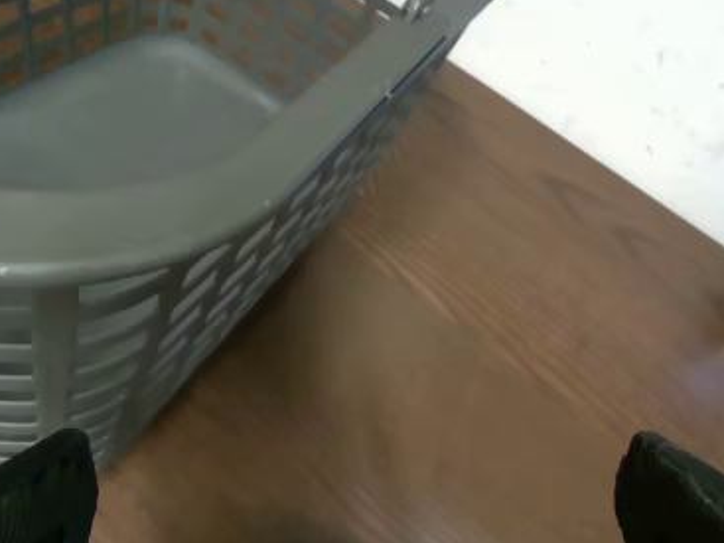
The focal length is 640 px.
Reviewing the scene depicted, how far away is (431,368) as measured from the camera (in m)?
0.472

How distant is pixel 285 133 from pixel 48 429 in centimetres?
14.3

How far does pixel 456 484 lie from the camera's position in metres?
0.423

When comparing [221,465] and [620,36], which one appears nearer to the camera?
[221,465]

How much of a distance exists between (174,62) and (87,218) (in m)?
0.458

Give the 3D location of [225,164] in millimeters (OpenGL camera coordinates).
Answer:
(-28, 22, -129)

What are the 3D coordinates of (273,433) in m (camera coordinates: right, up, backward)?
(-0.055, -0.099, -0.400)

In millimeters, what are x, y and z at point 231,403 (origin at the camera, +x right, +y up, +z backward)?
(-81, -82, -402)

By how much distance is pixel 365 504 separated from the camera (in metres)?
0.395

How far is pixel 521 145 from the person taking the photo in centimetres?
70.0

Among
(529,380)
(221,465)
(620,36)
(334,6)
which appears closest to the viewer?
(221,465)

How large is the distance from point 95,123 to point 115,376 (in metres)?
0.293

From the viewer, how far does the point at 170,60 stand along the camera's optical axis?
0.520m

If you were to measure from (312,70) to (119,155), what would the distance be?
162mm

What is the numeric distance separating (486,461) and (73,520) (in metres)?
0.384

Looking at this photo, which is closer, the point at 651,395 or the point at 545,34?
the point at 651,395

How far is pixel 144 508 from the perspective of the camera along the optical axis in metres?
0.348

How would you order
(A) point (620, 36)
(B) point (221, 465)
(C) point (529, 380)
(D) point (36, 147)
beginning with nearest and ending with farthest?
(B) point (221, 465)
(D) point (36, 147)
(C) point (529, 380)
(A) point (620, 36)

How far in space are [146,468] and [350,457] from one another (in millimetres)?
122

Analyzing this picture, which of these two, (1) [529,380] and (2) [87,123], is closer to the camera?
(2) [87,123]

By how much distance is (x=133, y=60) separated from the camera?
0.503m

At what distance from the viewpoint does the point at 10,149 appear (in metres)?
0.415

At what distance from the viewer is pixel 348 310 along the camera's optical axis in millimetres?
476
